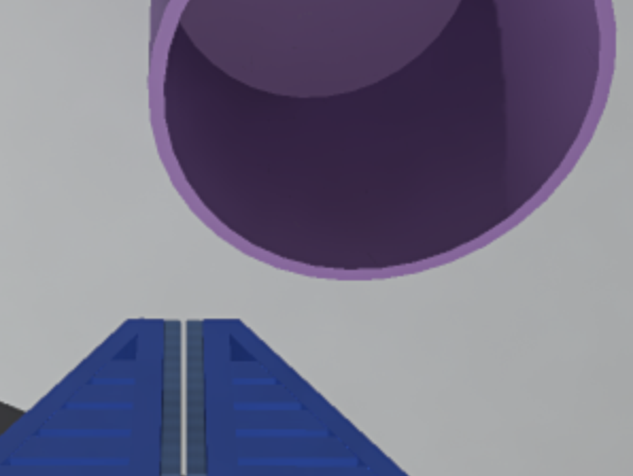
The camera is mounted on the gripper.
<question>depth from camera for the mug near [366, 26]
Answer in millimetres.</question>
<answer>276mm</answer>
<question>From where this photo was taken, how far away is pixel [60, 47]? Answer in millimetres.</question>
<answer>270mm</answer>
<question>distance camera pixel [58, 283]
Answer in millimetres.</question>
<answer>315mm</answer>
<question>I want to know how far the mug near [366, 26] is from pixel [58, 283]. Answer in millimetres.</question>
<answer>129mm</answer>
